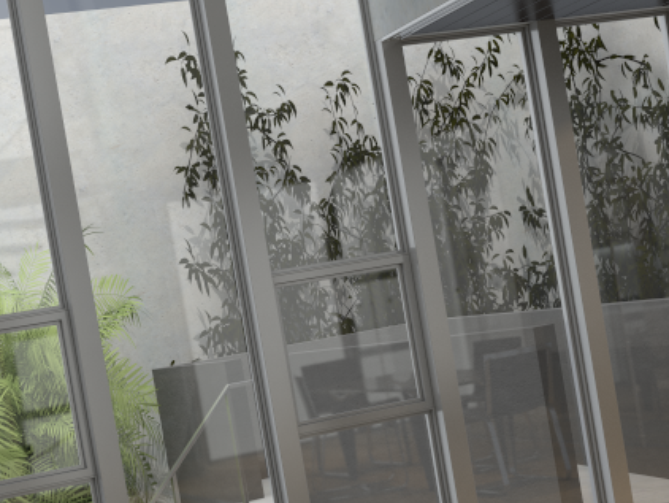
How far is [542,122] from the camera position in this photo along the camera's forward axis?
7.77 metres

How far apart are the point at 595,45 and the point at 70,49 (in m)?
2.93

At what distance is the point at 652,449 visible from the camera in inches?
311

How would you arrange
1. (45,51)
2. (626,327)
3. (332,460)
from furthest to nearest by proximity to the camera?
(626,327)
(332,460)
(45,51)

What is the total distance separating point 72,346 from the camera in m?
6.59

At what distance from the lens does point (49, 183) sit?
656 cm

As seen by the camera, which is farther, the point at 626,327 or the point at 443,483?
the point at 626,327

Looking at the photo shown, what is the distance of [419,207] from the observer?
7.32 metres

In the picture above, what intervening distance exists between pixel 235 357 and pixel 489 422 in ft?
4.77

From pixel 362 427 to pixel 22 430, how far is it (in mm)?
1760

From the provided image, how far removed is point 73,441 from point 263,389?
993mm

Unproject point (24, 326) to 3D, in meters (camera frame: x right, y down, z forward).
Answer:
(-1.46, 0.35, 6.54)

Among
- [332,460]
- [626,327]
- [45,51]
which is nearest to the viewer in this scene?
[45,51]

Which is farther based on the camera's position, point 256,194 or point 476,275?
point 476,275

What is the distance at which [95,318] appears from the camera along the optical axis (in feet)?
21.6

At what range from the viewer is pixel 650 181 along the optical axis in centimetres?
805

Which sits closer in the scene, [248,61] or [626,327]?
[248,61]

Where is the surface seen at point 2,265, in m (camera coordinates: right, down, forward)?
(-1.56, 0.06, 6.53)

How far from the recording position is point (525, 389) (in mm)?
7610

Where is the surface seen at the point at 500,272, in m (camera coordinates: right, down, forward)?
(0.86, 0.12, 7.61)

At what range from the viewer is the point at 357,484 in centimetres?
716

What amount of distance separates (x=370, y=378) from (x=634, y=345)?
5.23ft

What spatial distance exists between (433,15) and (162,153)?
145cm
